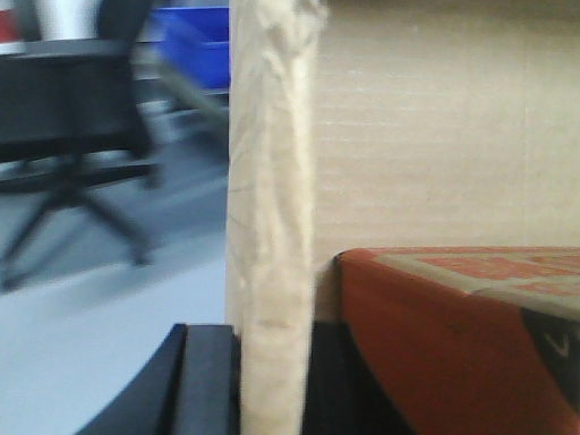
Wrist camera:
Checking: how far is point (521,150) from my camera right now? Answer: 11.3 inches
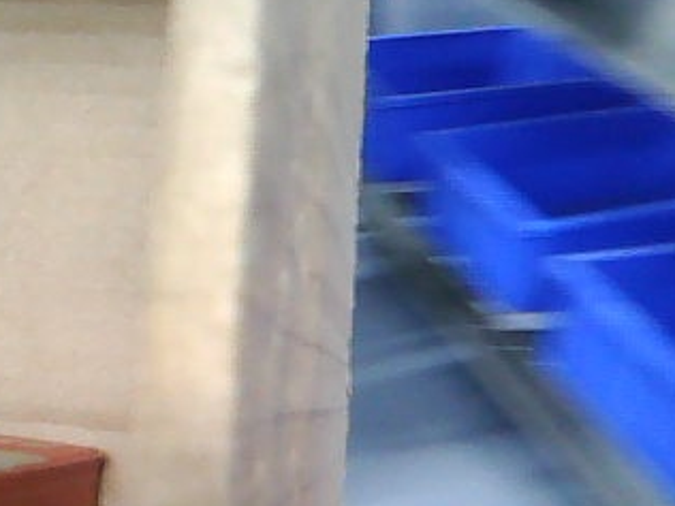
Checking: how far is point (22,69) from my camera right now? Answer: 10.8 inches
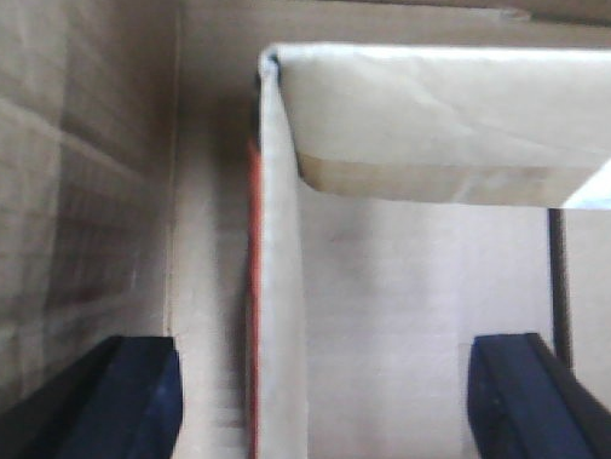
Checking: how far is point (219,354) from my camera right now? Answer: 9.7 inches
